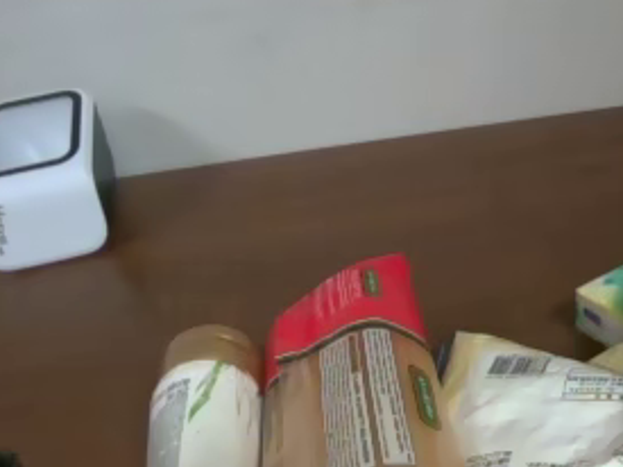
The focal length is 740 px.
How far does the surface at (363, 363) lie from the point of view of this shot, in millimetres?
~291 millimetres
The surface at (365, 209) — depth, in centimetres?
~52.7 centimetres
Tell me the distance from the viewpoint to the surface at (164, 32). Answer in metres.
~0.597 metres
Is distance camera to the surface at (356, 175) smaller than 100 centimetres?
yes
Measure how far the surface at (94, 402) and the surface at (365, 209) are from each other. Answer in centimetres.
~22.5 centimetres
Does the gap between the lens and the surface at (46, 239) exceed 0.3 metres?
yes
